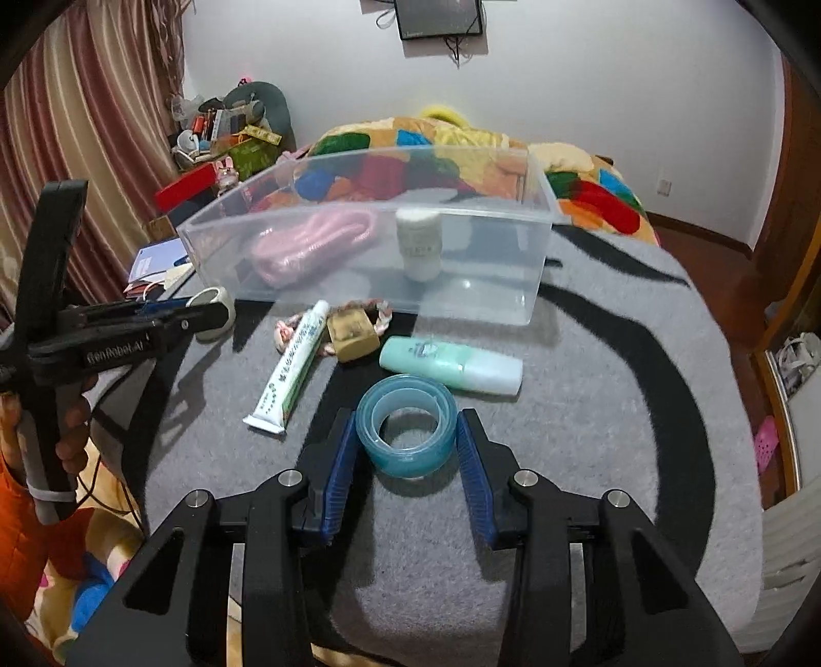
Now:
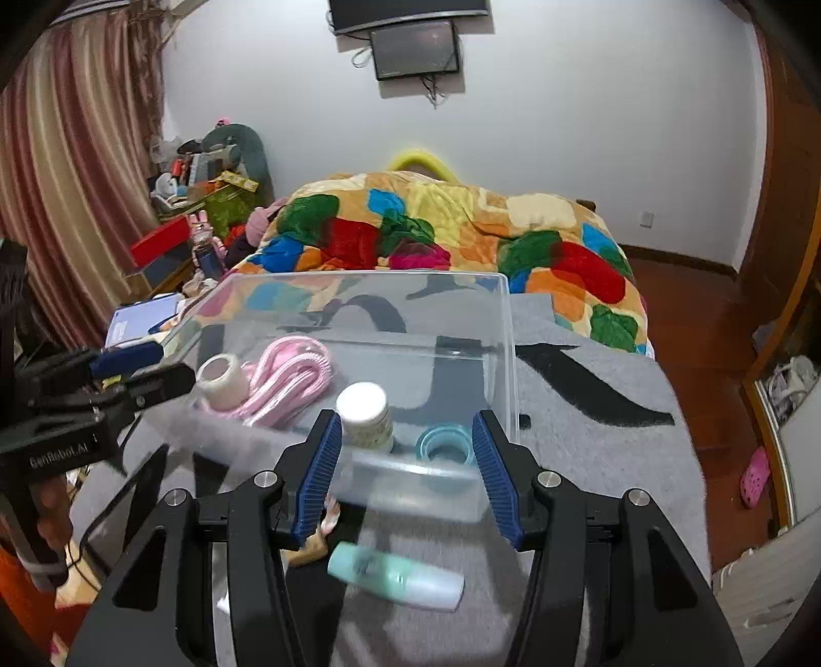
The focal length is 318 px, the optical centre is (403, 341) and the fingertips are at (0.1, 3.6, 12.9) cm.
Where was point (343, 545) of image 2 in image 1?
[397, 338]
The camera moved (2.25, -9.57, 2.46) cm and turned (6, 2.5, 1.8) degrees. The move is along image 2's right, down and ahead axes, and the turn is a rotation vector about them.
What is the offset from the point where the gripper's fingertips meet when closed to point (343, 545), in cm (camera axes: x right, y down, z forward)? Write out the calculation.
Same point in image 1: (397, 338)
Lens distortion: too large to triangulate
Estimated depth ≈ 14.6 cm
Right of the camera ≈ -3.3 cm
Down from the camera ≈ 11.2 cm
From the fingertips = (right, down, depth) − fingertips = (-3.3, 11.2, 14.6) − (0.1, 3.6, 12.9) = (-3.4, 7.6, 1.7) cm
If I closed now, would that point be between the fingertips? no
